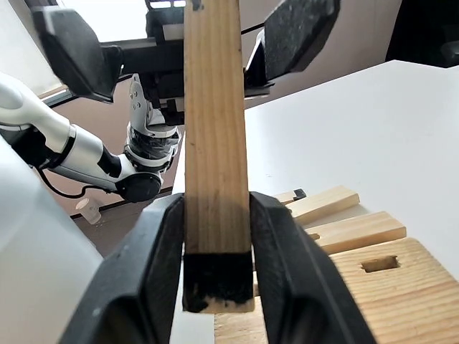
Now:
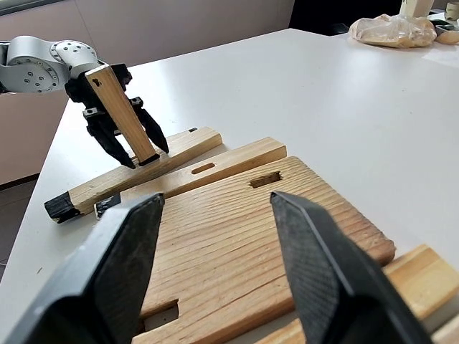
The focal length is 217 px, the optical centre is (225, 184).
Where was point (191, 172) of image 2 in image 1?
hidden
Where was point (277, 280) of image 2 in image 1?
out of view
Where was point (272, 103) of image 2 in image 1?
[377, 159]
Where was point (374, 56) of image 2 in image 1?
out of view
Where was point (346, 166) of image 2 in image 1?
out of view
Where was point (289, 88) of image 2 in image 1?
[397, 140]
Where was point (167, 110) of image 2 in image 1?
[264, 161]
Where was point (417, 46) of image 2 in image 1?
out of view
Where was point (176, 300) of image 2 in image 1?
out of view
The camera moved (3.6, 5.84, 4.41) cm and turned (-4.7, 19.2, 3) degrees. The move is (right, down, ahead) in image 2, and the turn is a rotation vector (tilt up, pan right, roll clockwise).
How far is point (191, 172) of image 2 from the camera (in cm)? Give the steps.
Match in image 1: hidden, so can't triangulate
Depth ≈ 25.7 cm
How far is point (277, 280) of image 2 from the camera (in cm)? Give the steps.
Match in image 1: out of view, so can't triangulate
Depth ≈ 14.8 cm
